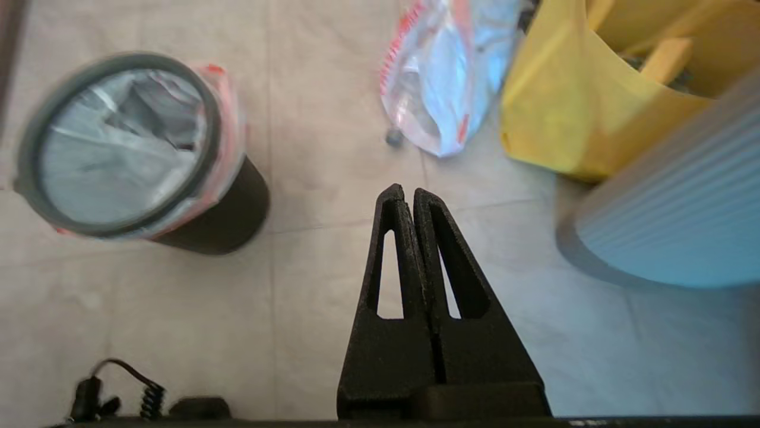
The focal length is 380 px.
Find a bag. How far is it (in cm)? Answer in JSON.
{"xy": [449, 54], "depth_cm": 56.2}
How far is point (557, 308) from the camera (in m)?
0.637
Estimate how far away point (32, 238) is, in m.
0.759
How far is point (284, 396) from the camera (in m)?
0.635
